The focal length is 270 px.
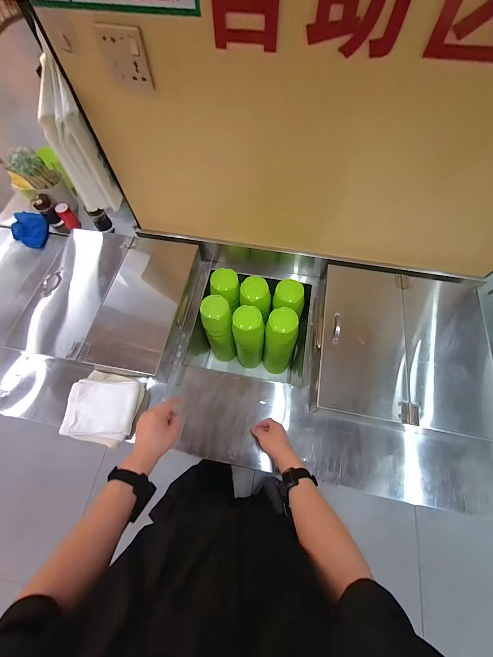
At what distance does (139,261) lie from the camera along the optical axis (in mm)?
853

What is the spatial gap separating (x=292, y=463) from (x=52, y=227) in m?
1.184

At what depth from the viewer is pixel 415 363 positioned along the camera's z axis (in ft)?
5.601

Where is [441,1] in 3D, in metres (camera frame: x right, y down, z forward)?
(0.272, -0.457, 0.371)

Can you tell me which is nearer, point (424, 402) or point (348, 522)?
point (348, 522)

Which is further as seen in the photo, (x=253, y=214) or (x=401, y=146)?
(x=253, y=214)

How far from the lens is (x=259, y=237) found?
33.05 inches

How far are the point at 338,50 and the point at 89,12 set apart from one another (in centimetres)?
41.9

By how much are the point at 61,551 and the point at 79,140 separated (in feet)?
2.527

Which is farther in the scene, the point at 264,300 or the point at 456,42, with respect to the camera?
the point at 264,300

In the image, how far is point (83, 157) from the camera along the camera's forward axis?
63.7 cm

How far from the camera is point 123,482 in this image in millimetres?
468

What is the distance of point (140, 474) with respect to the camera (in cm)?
49.5

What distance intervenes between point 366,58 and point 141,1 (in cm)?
37.2

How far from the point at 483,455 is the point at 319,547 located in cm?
59.6

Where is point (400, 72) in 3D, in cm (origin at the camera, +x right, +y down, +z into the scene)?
(25.7, -42.6, 44.4)

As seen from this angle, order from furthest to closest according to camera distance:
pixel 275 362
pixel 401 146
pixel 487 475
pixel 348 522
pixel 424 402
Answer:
1. pixel 424 402
2. pixel 348 522
3. pixel 275 362
4. pixel 487 475
5. pixel 401 146

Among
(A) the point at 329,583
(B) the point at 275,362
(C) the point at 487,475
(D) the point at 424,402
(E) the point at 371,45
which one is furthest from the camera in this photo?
(D) the point at 424,402

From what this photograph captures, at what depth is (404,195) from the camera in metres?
0.653

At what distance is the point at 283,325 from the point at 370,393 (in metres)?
0.551

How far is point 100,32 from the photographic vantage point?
0.459 meters

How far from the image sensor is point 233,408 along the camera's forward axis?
2.364ft

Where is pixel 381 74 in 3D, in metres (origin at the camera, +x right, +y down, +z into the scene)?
(0.228, -0.429, 0.451)
